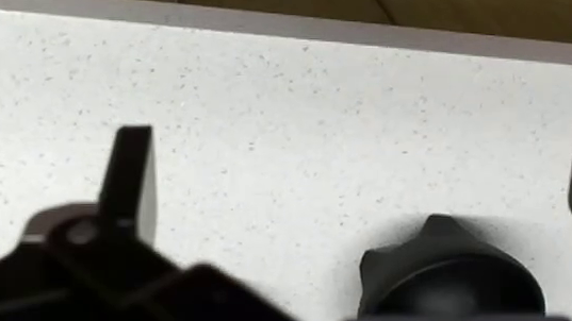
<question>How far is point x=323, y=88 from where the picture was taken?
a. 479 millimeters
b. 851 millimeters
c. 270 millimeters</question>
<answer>a</answer>
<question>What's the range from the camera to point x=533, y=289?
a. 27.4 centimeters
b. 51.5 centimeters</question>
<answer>b</answer>
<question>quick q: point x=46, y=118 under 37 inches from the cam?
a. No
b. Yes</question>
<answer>b</answer>
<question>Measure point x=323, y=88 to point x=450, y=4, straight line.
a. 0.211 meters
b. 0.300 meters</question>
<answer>a</answer>
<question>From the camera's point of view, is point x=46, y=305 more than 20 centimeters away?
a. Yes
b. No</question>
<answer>b</answer>
